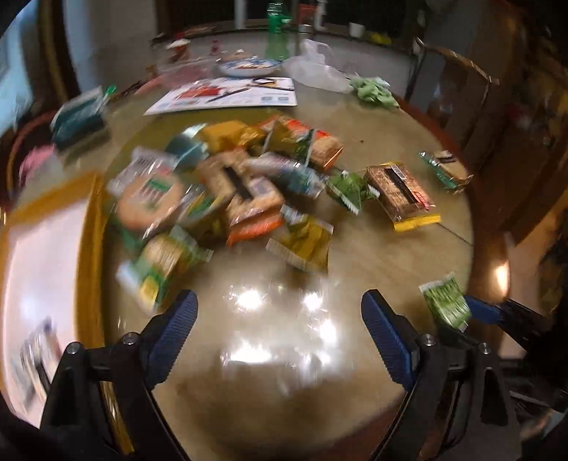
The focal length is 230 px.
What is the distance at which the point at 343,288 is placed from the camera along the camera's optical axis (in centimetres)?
20.7

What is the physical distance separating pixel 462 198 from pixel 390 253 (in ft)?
0.724

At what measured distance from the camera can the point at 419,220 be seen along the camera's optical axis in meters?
0.220

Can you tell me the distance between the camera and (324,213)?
0.259 metres

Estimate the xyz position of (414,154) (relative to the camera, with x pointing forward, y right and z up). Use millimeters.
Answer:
(360, 247, 144)

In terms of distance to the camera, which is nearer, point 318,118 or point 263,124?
point 263,124

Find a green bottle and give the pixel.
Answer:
(277, 33)

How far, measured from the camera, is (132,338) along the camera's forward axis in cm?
6.8

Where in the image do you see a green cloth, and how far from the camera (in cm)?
(373,90), 44.1 cm

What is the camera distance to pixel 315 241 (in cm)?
16.6

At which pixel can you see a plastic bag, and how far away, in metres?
(318, 70), 0.415 metres

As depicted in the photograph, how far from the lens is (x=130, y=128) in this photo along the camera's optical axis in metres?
0.370

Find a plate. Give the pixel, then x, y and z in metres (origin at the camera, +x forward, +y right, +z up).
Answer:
(248,64), at (0.546, -0.105, 0.501)

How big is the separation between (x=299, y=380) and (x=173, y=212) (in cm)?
18.5

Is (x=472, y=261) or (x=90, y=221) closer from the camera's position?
(x=90, y=221)

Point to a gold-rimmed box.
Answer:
(45, 247)

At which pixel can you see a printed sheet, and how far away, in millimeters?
(229, 94), 411 millimeters

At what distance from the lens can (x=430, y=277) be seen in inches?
8.48

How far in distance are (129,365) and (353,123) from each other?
474 mm

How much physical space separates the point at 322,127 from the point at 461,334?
376 millimetres

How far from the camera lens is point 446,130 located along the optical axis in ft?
2.685

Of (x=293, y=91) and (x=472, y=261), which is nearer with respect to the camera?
(x=472, y=261)

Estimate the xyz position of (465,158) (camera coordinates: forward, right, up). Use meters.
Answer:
(0.395, 0.436, 0.175)
